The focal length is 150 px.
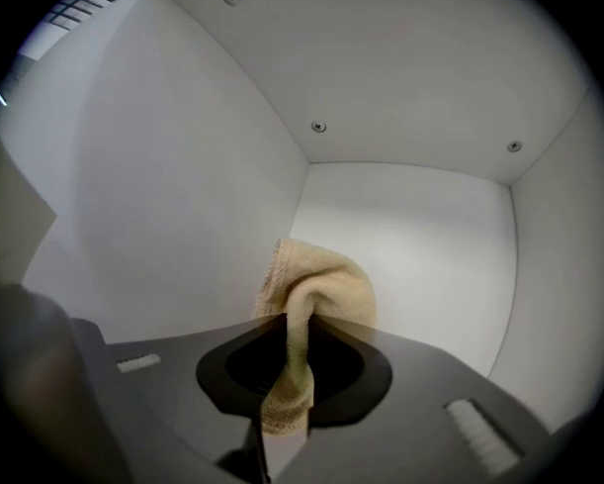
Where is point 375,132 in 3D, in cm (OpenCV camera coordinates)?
(6.6, -10.1, 11.1)

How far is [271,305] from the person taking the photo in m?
0.103

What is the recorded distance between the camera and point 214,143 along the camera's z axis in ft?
0.270

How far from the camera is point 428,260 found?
11.1 cm

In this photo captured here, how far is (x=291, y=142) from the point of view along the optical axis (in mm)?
149

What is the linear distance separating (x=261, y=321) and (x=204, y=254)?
2.40 inches

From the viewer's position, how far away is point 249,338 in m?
0.063

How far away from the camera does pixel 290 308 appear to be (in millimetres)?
98

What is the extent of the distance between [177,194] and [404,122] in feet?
0.568

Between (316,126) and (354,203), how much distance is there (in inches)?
3.49

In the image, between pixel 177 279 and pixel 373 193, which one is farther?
pixel 373 193

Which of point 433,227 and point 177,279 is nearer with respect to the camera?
point 177,279

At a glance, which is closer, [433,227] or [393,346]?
[393,346]

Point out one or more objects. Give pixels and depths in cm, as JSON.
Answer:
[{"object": "cloth", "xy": [317, 279], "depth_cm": 10.2}]

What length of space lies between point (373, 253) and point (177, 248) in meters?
0.158

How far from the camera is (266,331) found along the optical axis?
2.91 inches

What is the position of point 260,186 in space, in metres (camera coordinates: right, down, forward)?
(-0.038, -0.051, 0.129)

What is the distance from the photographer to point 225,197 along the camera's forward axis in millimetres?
102
